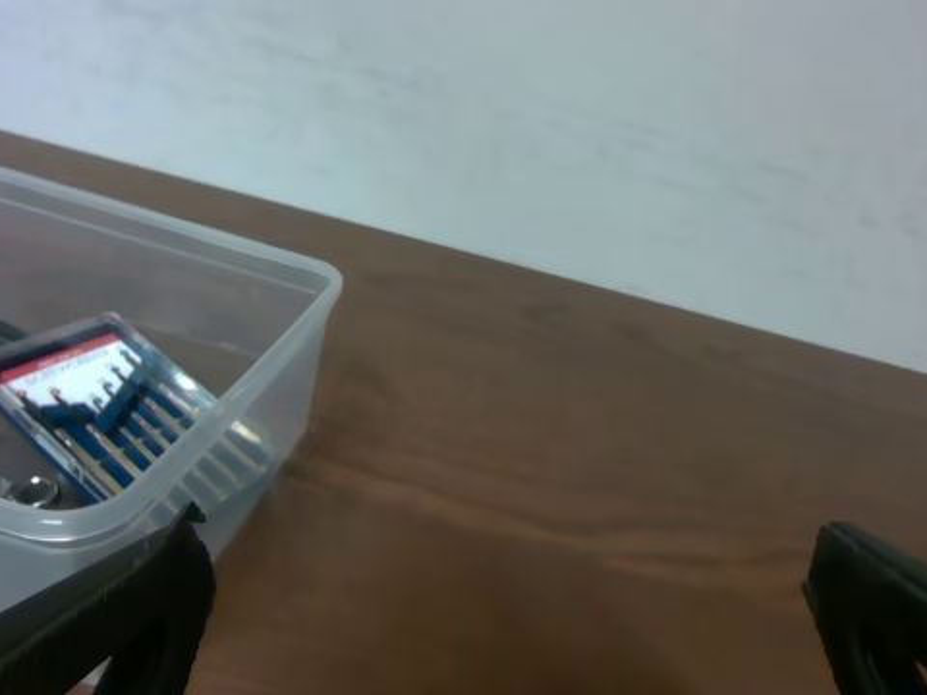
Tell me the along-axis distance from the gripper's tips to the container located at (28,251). Around 25.1 centimetres.
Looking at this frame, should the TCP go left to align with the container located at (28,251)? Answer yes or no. Yes.
